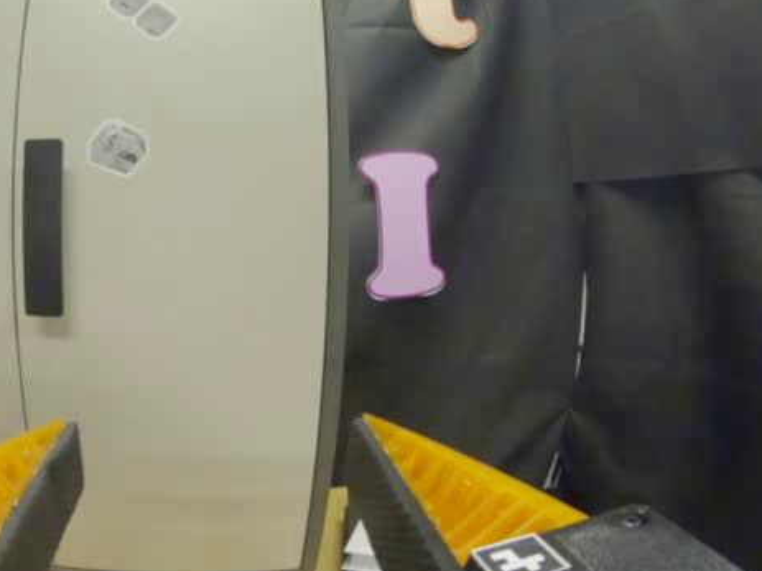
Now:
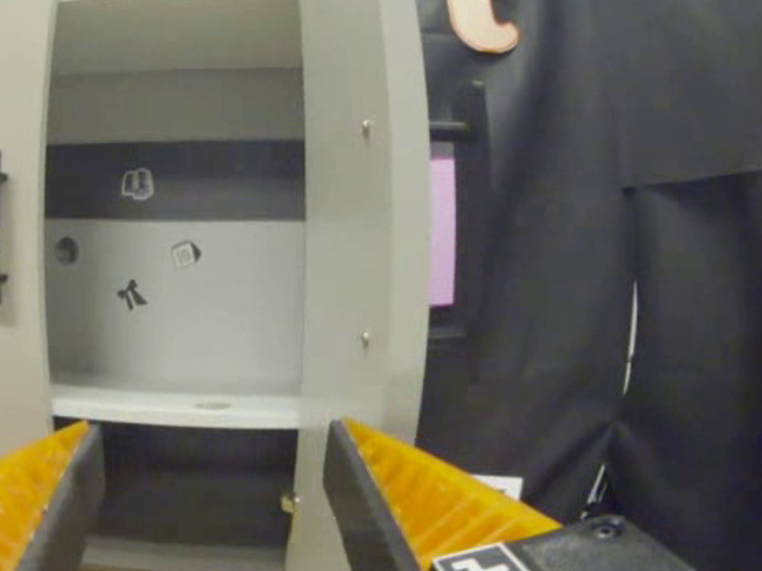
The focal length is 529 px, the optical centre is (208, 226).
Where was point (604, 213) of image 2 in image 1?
[557, 208]
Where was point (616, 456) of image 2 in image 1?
[569, 443]
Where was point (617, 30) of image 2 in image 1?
[577, 31]
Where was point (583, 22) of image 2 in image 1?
[541, 22]
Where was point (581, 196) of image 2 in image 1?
[535, 192]
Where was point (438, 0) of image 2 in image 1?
out of view
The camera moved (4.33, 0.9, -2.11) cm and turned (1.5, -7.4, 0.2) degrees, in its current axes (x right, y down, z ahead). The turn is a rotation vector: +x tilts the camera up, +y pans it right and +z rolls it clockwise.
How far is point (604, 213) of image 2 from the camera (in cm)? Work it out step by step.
Match in image 1: (557, 208)
Lens distortion: too large to triangulate
Estimated depth ≈ 87.9 cm
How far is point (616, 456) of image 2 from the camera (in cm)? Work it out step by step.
Match in image 1: (569, 443)
Lens distortion: too large to triangulate
Estimated depth ≈ 84.1 cm
